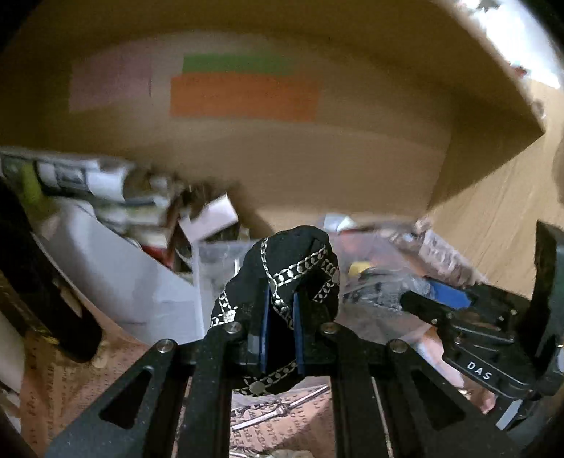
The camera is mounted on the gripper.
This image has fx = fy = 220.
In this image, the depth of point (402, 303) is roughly 161 mm.
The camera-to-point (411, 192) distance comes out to 408 mm.
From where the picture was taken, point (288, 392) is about 175 mm away.
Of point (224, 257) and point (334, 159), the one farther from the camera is point (334, 159).
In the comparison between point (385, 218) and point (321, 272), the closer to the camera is point (321, 272).
